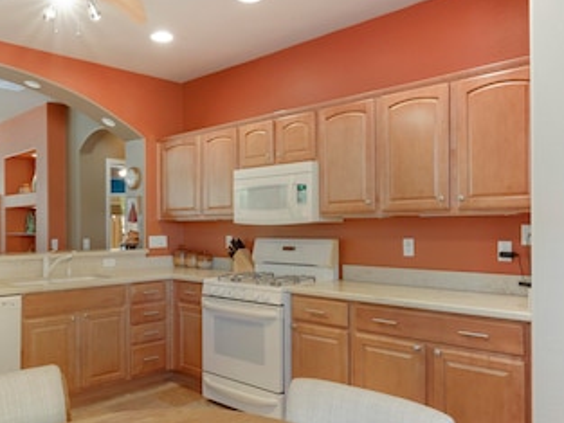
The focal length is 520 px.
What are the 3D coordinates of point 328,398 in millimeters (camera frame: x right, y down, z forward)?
(123, 513, 1387)

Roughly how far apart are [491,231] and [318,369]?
4.18 ft

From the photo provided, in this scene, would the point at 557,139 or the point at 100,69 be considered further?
the point at 100,69

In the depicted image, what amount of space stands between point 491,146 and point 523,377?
115 cm

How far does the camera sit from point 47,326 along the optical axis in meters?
3.33

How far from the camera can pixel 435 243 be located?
11.0ft

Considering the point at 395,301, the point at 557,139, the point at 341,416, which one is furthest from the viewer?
the point at 395,301

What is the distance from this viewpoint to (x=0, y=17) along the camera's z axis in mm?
3205

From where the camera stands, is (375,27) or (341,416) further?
(375,27)

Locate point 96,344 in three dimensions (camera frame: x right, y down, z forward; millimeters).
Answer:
(-1379, 989, 3598)

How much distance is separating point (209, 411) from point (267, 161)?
2.59 meters

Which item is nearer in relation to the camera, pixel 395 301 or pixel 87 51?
pixel 395 301

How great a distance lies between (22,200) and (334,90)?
429 cm

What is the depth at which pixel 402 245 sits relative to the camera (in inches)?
137

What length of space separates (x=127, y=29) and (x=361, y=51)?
1.61 meters

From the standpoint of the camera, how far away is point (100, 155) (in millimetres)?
5891

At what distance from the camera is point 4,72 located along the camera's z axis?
3.71 metres

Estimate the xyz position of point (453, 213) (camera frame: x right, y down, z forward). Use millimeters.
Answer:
(911, 25, 2967)

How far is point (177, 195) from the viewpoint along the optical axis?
14.8ft

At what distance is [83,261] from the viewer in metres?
4.16

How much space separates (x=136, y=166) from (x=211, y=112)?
850 millimetres

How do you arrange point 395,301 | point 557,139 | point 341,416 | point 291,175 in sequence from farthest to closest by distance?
point 291,175, point 395,301, point 557,139, point 341,416

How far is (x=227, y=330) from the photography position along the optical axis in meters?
3.51
